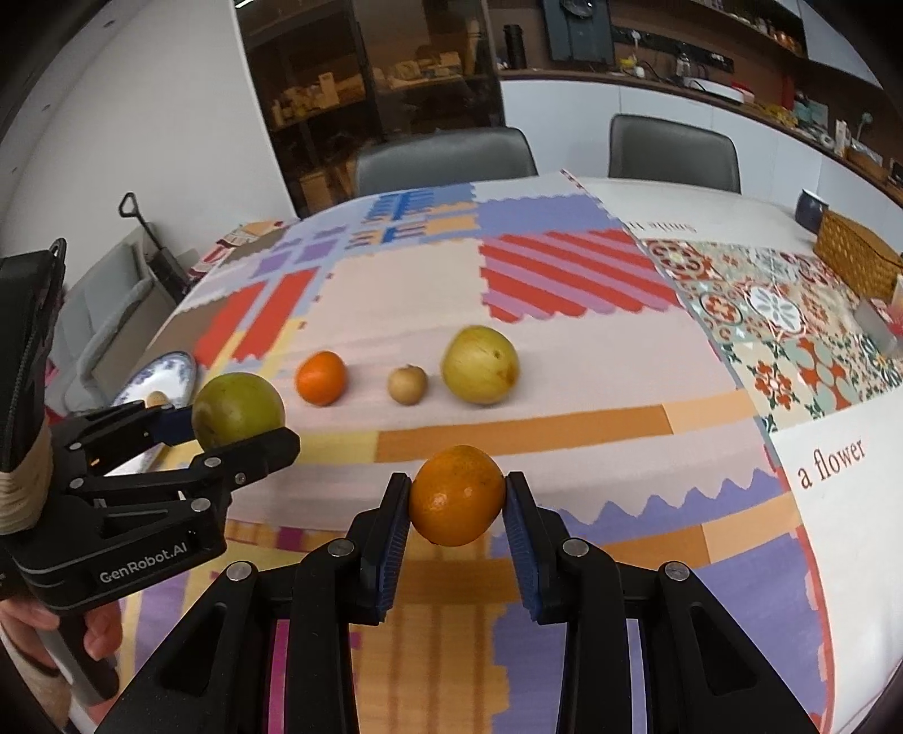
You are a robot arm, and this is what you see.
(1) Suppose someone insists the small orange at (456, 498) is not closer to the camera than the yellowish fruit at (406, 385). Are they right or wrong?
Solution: wrong
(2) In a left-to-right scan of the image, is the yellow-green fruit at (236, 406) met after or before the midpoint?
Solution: before
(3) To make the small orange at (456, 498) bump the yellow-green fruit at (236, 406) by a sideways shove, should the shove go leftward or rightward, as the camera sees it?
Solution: leftward
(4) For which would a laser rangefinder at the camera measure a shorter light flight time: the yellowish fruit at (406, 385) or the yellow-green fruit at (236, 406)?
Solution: the yellow-green fruit
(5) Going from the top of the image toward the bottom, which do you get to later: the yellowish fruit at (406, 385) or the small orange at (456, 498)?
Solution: the small orange
